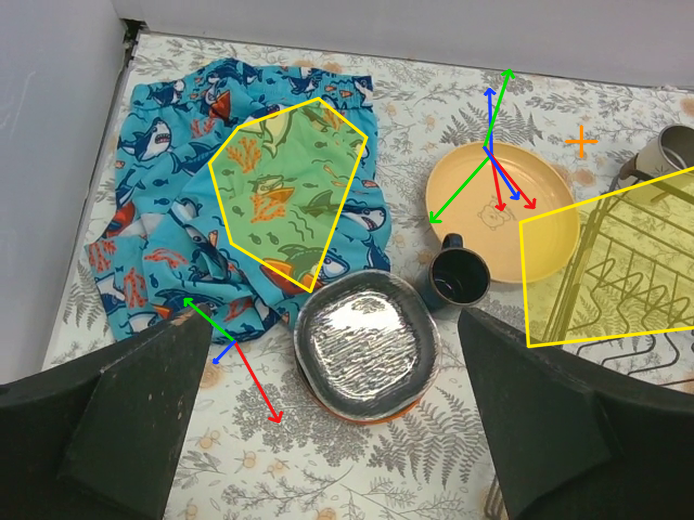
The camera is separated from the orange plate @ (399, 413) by 16.9 inches.
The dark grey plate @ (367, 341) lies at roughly 17.8 inches from the camera.
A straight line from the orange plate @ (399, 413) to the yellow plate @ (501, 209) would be 11.5 inches long.
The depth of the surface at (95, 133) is 21.3 inches.
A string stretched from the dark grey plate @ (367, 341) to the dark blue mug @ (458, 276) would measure 5.1 inches.
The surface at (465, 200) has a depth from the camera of 21.7 inches.
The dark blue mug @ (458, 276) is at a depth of 18.9 inches.
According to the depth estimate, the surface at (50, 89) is 17.7 inches from the camera.
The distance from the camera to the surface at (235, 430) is 16.9 inches.
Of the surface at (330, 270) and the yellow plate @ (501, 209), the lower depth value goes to the surface at (330, 270).
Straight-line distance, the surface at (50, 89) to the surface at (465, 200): 19.5 inches.
